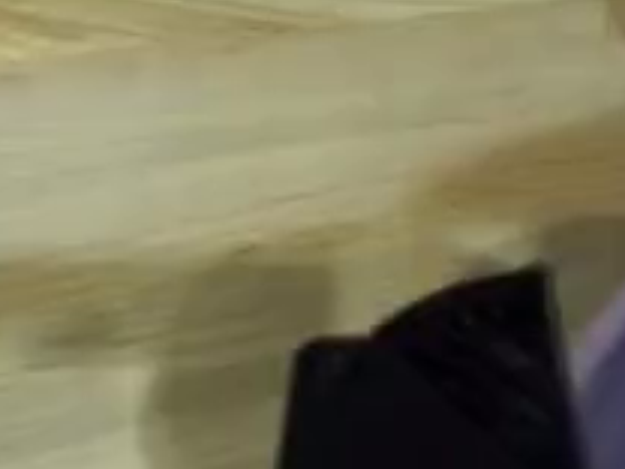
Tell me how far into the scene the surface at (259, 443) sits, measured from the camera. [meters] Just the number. 0.403
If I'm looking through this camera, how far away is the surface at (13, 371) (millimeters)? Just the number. 391
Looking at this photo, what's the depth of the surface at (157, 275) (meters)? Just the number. 0.407
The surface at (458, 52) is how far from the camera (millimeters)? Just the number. 447
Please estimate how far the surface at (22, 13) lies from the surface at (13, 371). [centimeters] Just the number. 13.0
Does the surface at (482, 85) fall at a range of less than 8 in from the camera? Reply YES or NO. NO.
